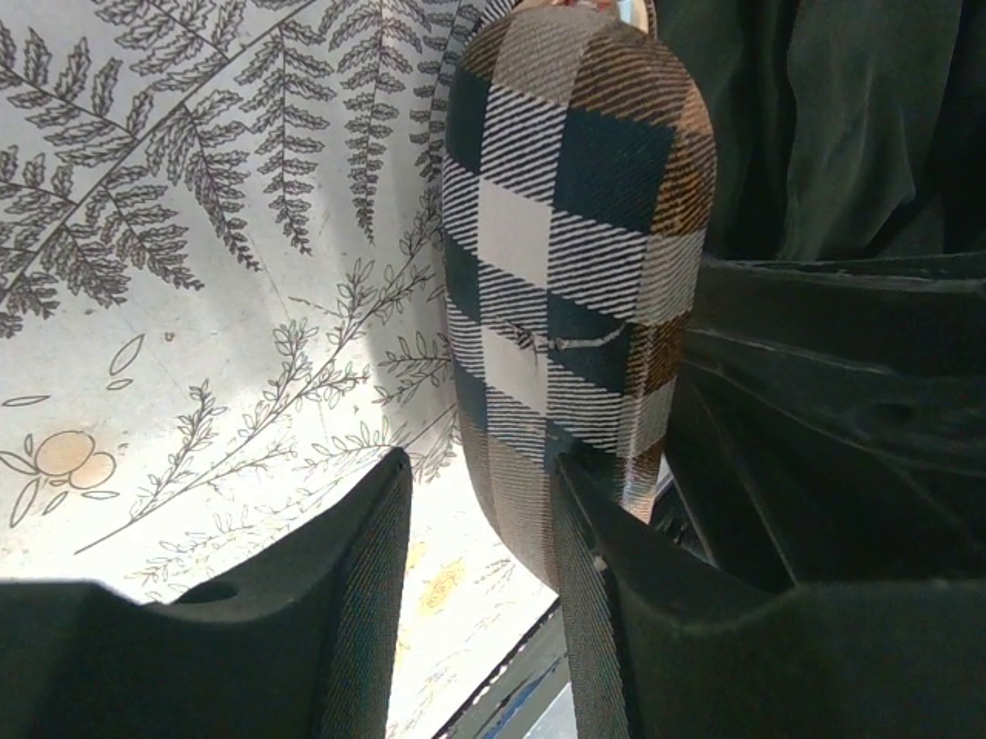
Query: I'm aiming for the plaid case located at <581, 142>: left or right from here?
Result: right
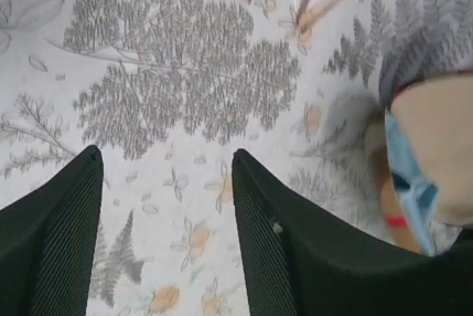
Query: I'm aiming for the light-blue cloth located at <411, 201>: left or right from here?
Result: right
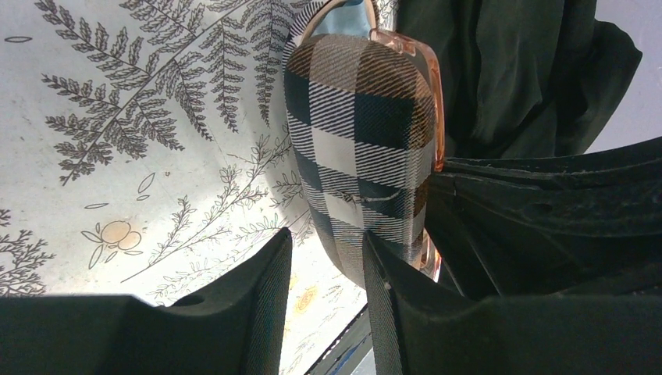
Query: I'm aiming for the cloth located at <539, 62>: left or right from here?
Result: right
